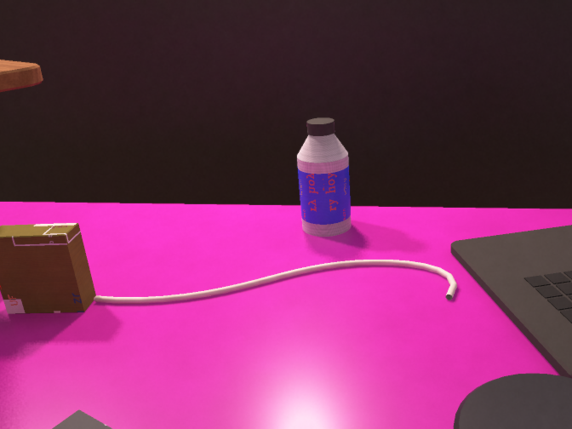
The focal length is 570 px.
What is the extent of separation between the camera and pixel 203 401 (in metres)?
0.41

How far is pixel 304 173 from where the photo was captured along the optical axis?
629 mm

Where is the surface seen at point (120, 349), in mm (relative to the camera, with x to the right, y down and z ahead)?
(-136, 112, 480)

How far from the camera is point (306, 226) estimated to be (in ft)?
2.16

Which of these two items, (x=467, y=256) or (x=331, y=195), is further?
(x=331, y=195)

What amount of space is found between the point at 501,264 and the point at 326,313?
17.4 centimetres

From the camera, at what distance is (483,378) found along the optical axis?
0.41 meters

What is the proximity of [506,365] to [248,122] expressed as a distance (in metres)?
0.67

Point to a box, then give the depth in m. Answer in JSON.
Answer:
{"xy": [41, 268], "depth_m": 0.525}

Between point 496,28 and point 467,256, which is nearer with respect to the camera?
point 467,256

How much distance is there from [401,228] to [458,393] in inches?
10.98

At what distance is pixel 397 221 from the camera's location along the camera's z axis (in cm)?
66.9

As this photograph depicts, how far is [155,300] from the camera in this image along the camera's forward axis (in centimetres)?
54.2

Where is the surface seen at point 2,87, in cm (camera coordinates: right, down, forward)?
(-11.8, -5.3, 24.4)

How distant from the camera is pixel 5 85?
0.804 ft

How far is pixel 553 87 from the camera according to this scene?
85.2 centimetres

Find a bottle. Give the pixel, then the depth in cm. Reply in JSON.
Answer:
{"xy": [323, 180], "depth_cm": 62.2}

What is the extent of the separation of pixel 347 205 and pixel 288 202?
0.39 meters

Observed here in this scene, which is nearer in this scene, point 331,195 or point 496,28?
point 331,195
